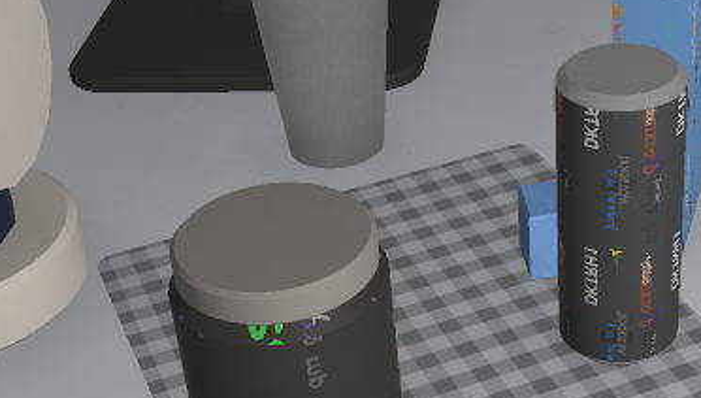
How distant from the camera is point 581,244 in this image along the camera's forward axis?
62.7cm

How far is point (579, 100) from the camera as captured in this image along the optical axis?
59.2 centimetres

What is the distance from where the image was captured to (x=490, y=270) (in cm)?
72.7

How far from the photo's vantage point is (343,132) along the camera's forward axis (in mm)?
810

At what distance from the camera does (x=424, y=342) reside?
2.243ft

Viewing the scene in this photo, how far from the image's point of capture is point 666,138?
0.596 meters

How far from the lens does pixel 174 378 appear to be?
0.679 metres

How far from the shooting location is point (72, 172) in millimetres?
846

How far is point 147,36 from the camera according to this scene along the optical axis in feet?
3.157
